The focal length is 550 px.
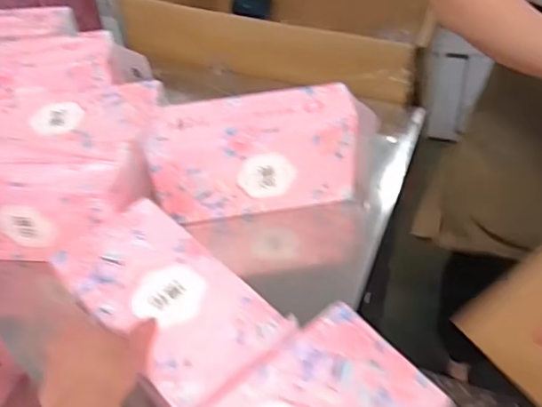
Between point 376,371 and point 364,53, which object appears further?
point 364,53

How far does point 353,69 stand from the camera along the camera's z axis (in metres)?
0.890

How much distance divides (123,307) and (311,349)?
190mm

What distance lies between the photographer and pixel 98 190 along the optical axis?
0.625 metres

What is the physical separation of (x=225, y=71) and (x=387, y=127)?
31.8cm

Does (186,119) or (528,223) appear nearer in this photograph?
(186,119)

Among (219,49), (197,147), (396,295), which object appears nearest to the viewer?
(197,147)

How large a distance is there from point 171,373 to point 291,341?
0.359ft

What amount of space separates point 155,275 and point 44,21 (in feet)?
1.748

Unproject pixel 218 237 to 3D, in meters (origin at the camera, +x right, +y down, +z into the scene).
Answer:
(-0.075, 0.049, 0.784)

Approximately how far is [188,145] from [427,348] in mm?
919

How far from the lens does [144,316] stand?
53.2cm

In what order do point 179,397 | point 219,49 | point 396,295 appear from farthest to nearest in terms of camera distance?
point 396,295, point 219,49, point 179,397

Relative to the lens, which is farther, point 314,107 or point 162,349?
point 314,107

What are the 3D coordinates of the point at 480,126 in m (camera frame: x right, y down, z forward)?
(0.291, -0.107, 0.767)

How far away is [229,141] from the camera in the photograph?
2.137 feet

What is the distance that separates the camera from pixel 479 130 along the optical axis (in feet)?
2.524

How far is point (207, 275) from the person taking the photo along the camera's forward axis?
0.557m

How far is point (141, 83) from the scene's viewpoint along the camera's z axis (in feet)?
2.611

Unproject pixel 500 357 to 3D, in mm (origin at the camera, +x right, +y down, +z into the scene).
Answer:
(242, 163, 583)

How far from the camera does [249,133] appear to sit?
0.653 meters

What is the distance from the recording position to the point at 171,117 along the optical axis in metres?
0.680

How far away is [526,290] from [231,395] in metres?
0.320
